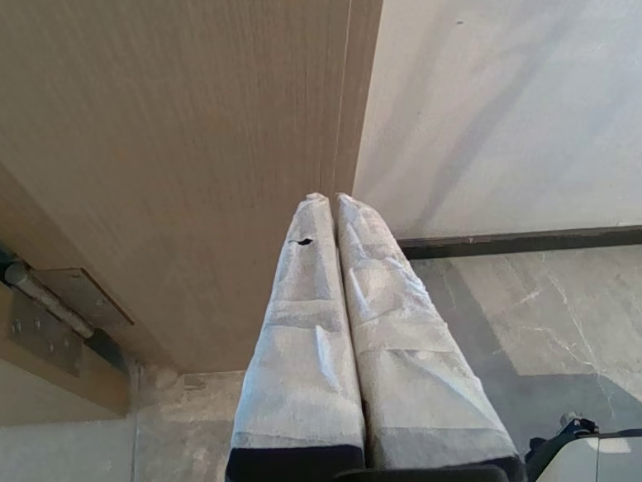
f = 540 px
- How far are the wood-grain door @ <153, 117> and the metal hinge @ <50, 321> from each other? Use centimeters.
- approximately 31 cm
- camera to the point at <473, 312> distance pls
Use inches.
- approximately 31 in
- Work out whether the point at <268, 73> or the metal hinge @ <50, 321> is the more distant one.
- the metal hinge @ <50, 321>
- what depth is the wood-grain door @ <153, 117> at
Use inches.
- approximately 10 in
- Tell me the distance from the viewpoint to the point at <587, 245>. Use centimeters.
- approximately 83 cm
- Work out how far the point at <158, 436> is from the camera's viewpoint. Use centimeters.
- approximately 69 cm
